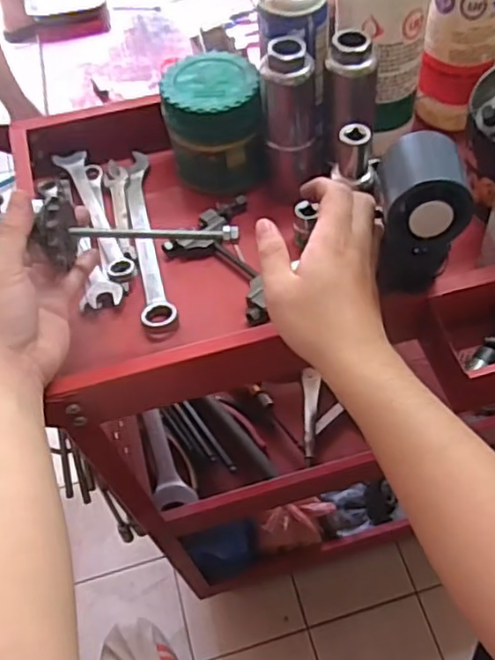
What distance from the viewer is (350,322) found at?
43.0cm

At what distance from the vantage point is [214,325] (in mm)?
582

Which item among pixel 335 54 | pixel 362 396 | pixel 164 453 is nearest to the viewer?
pixel 362 396

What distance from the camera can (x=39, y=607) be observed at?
1.019ft

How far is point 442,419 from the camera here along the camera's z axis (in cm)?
39.0

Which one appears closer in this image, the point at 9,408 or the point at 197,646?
the point at 9,408

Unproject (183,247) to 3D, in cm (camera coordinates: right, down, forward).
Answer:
(-6.0, -7.2, 63.2)

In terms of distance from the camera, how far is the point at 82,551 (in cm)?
117.4

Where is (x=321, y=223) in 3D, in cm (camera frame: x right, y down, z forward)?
(5.5, -7.1, 45.8)

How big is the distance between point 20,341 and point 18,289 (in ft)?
0.119

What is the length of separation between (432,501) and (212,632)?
0.795 metres

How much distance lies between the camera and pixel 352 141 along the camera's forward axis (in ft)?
1.668

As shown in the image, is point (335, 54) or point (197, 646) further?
point (197, 646)

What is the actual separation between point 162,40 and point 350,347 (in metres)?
1.744

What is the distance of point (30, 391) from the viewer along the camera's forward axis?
446 mm

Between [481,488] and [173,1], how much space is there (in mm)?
2042

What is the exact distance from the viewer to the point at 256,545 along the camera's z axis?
0.947 m

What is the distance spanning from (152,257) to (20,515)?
1.110 ft

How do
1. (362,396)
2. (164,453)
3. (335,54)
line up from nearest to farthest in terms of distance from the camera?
(362,396) → (335,54) → (164,453)

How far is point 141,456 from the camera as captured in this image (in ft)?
2.593

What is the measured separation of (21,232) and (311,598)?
32.40 inches

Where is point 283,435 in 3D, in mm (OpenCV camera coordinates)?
(50, 150, 819)

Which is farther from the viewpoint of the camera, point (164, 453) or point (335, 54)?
point (164, 453)
